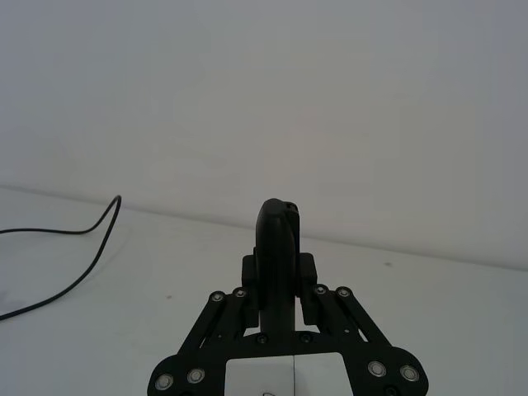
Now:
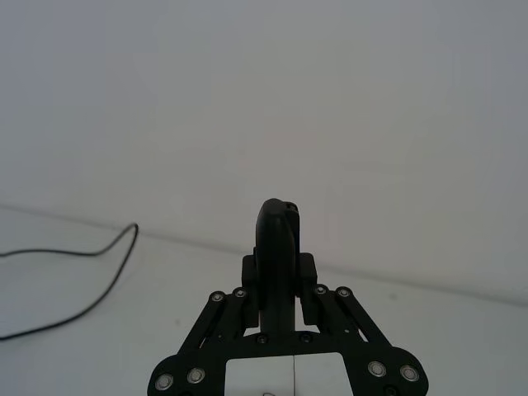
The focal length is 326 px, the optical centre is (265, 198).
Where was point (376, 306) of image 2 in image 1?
[370, 275]
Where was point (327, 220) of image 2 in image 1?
[319, 190]
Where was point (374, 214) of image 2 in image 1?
[367, 183]
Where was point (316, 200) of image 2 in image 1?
[307, 169]
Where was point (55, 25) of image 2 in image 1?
out of view
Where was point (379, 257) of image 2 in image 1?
[372, 227]
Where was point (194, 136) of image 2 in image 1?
[177, 103]
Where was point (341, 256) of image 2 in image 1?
[333, 227]
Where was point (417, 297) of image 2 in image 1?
[411, 265]
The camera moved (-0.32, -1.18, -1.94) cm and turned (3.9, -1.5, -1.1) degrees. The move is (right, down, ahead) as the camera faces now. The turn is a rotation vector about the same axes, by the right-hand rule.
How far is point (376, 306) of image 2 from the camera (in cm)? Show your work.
In image 1: (370, 275)
Lens distortion: small
Corrected for the turn = (370, 275) rotated by (-3.9, 1.5, 1.1) degrees = (380, 302)
Parallax in x = 380 - 376 = 4 px, too small to triangulate
Depth by eye: about 38.4 cm
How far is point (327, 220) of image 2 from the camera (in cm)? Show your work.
In image 1: (319, 190)
Lens distortion: small
Corrected for the turn = (319, 190) rotated by (-3.9, 1.5, 1.1) degrees = (328, 213)
Parallax in y = 213 - 220 = -7 px, too small to triangulate
Depth by eye: about 49.5 cm
